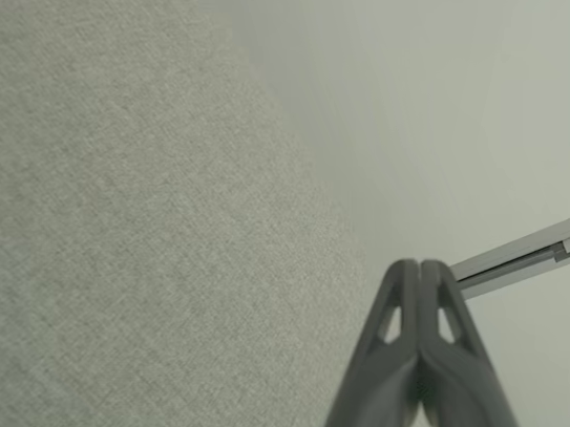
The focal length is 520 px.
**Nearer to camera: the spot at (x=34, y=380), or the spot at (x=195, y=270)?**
The spot at (x=34, y=380).

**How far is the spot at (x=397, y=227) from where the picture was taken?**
75.3cm.

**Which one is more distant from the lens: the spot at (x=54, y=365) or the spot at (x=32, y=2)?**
The spot at (x=32, y=2).

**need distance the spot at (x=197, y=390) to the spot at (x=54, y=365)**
5.7cm.

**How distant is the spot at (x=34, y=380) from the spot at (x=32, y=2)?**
16.5cm.

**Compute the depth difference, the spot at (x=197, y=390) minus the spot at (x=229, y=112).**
-12.2cm.

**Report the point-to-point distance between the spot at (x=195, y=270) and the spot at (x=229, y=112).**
12.8cm.

